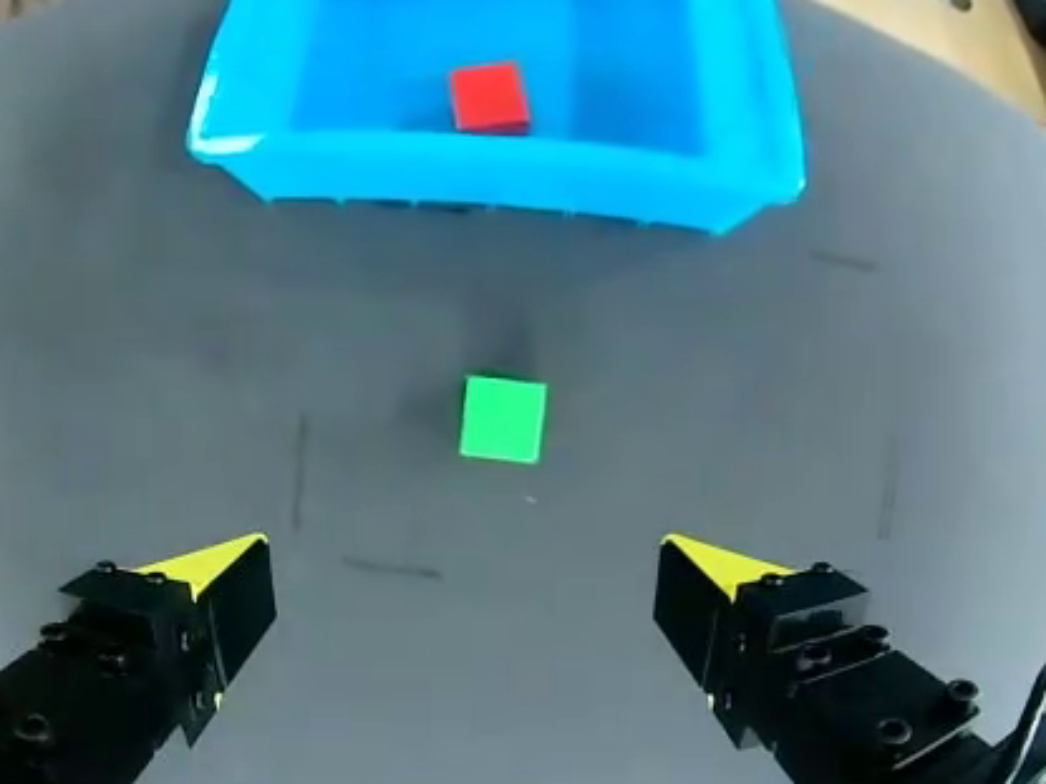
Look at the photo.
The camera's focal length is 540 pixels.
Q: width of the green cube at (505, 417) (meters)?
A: 0.032 m
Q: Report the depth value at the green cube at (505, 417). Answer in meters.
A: That's 0.198 m.
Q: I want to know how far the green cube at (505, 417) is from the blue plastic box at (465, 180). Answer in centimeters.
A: Best guess: 9.2 cm.
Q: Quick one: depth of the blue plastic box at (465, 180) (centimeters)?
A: The blue plastic box at (465, 180) sits about 19.7 cm away.
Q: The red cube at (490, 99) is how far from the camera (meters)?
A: Depth: 0.201 m.
